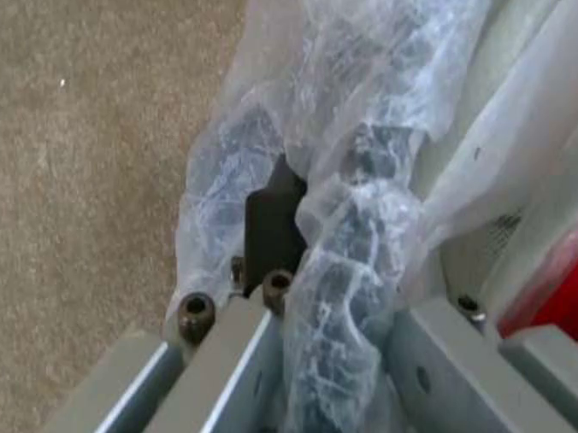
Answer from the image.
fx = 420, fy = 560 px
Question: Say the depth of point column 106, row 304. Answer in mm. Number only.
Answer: 348

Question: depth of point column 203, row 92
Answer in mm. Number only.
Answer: 384

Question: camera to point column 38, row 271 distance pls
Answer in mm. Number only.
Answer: 344

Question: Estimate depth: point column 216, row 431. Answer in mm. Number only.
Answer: 72

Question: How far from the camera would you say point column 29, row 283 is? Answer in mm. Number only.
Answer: 342

